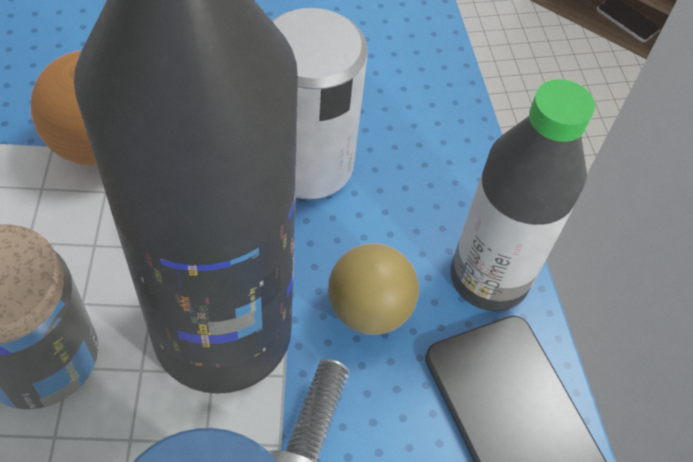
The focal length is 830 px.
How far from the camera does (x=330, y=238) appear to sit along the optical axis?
57.0cm

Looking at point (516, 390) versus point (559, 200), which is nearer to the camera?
point (559, 200)

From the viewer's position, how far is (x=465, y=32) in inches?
27.01

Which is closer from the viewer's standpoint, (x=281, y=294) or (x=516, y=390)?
(x=281, y=294)

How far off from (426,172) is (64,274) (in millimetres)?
271

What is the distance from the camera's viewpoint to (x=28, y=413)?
19.28 inches

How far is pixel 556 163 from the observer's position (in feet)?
1.411

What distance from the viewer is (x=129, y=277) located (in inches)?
21.36

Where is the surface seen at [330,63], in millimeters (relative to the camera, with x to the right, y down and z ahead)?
(-9, -99, 490)

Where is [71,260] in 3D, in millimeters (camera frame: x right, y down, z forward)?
(-180, 19, 547)

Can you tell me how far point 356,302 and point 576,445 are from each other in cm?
15.6

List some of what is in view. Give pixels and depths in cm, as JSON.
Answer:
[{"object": "bottle", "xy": [523, 198], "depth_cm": 44.5}, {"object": "bolt", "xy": [315, 413], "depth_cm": 47.3}]

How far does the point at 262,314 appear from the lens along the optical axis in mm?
438

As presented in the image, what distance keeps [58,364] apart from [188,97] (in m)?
0.225

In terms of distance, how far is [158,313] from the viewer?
43.0 centimetres

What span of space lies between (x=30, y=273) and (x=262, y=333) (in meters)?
0.124

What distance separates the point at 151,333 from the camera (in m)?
0.474

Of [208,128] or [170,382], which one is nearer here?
[208,128]
